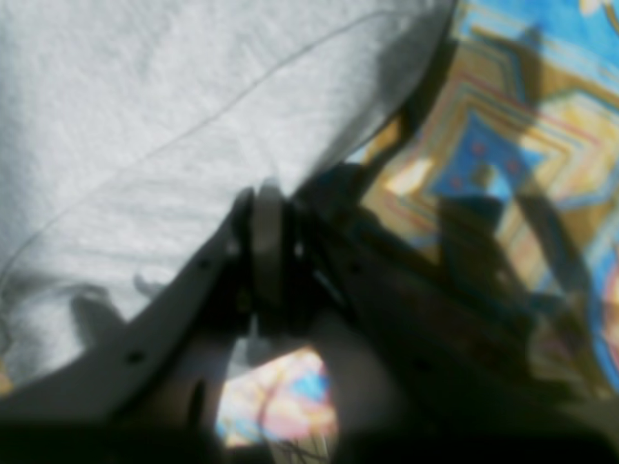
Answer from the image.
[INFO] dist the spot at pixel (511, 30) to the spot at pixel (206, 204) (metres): 0.121
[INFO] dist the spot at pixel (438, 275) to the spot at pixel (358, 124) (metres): 0.061
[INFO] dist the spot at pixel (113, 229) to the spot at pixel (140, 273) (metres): 0.021
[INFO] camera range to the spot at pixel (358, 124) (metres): 0.120
